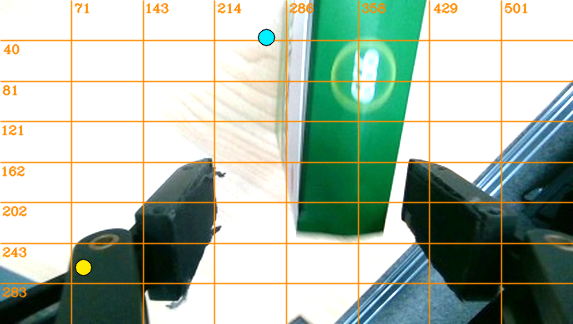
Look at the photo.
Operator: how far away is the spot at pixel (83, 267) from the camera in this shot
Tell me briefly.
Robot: The depth is 57 millimeters.
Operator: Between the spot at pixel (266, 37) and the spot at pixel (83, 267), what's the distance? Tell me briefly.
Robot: Somewhere around 180 millimeters.
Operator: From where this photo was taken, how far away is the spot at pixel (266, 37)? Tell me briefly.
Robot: 200 millimeters.
